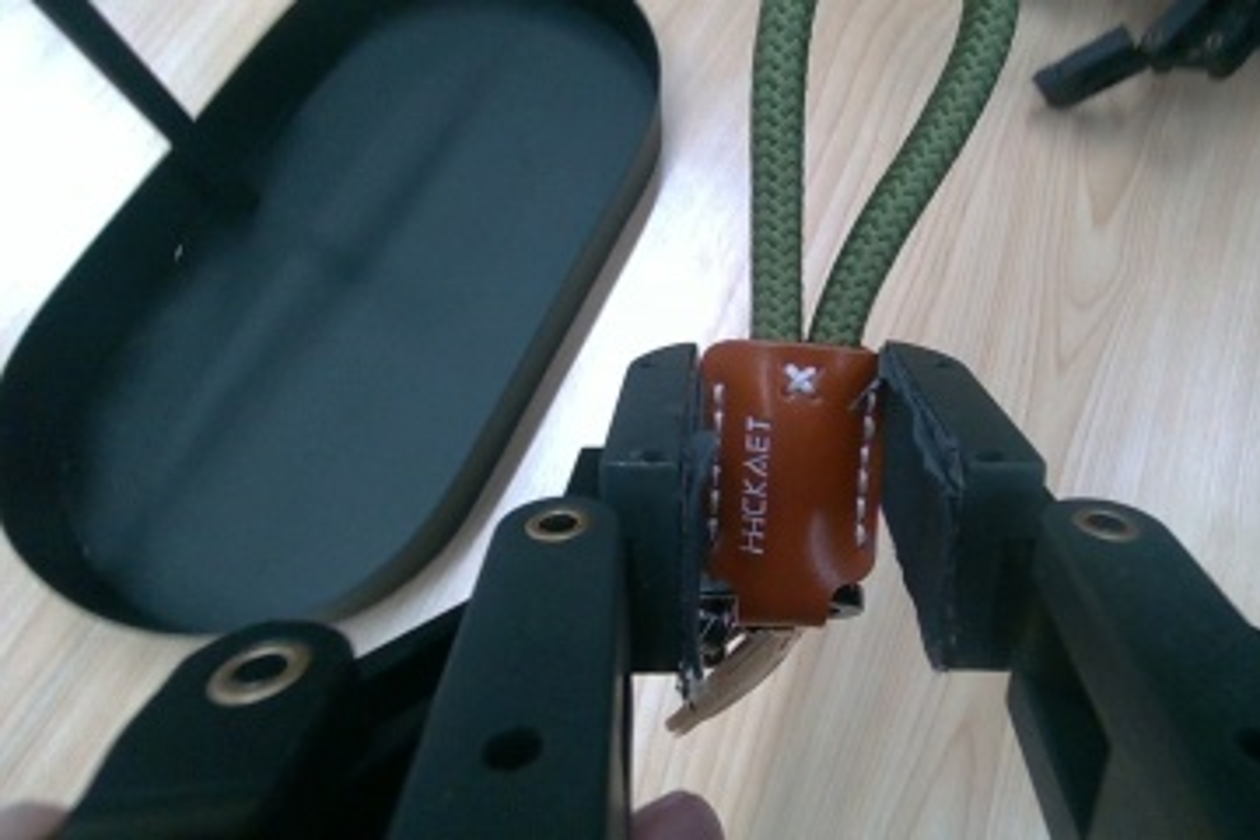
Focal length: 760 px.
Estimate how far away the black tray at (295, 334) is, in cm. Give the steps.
Actual size ≈ 15.8 cm
Edges: (141, 187), (528, 398)
Size in the image = sqrt((528 - 141)^2 + (398 - 187)^2) = 441 px
Distance from the camera = focal length * actual size / size in the image = 760 * 15.8 / 441 = 27.2 cm
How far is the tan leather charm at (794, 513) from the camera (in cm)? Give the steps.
Actual size ≈ 3.6 cm
Edges: (788, 345), (798, 625)
Size in the image = sqrt((798 - 788)^2 + (625 - 345)^2) = 280 px
Distance from the camera = focal length * actual size / size in the image = 760 * 3.6 / 280 = 9.8 cm
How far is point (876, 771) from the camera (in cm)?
24.9
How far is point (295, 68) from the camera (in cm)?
30.7
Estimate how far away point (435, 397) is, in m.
0.280
